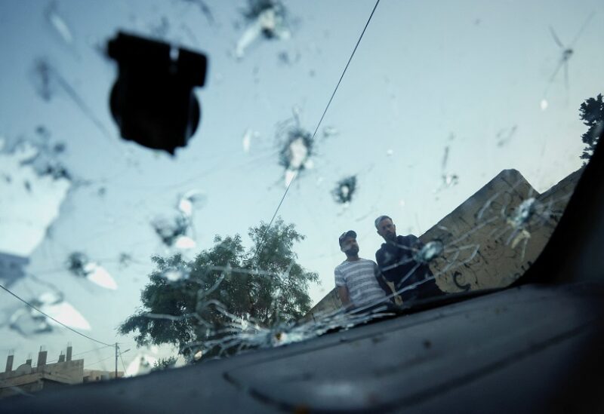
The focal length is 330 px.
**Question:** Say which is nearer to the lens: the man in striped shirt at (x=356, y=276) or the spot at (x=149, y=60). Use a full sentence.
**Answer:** Looking at the man in striped shirt at (x=356, y=276) and the spot at (x=149, y=60), what sits nearer the lens is the spot at (x=149, y=60).

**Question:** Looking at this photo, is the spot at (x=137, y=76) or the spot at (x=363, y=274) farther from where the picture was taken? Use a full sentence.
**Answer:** As for the spot at (x=137, y=76) and the spot at (x=363, y=274), the farther away is the spot at (x=363, y=274).

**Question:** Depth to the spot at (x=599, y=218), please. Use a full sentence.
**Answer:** As far as I can tell, the spot at (x=599, y=218) is 1.86 m from the camera.

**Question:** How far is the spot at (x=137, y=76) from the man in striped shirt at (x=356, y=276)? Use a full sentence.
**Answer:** Taking depth into account, the spot at (x=137, y=76) and the man in striped shirt at (x=356, y=276) are 2.35 m apart.

